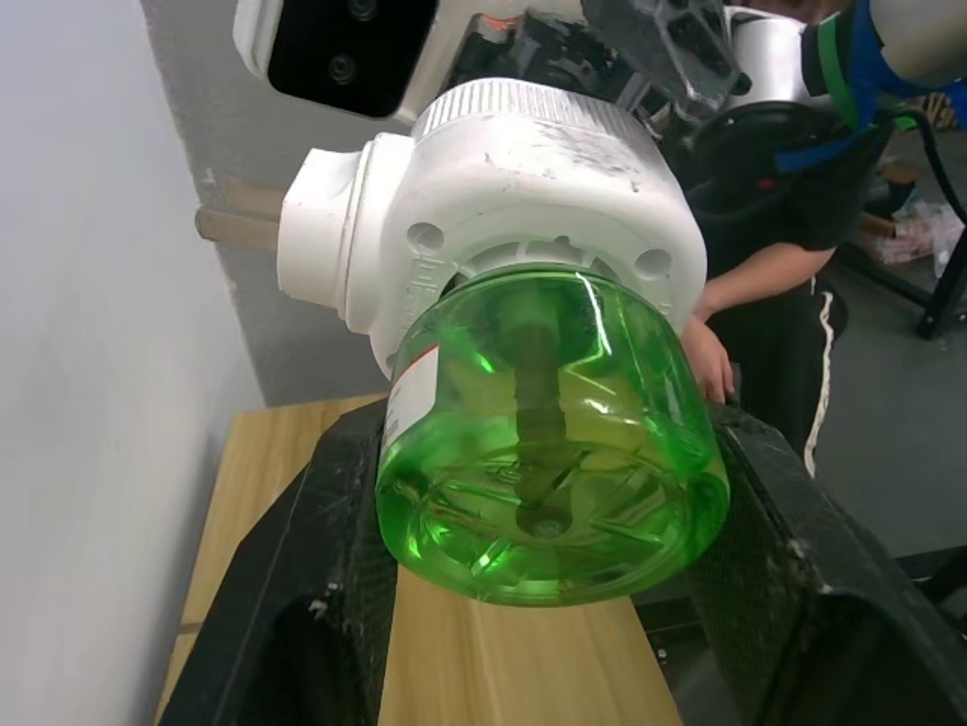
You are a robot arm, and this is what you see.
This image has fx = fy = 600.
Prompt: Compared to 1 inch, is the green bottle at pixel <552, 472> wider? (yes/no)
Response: Yes.

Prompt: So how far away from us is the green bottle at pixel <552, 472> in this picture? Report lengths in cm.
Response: 6.5 centimeters.

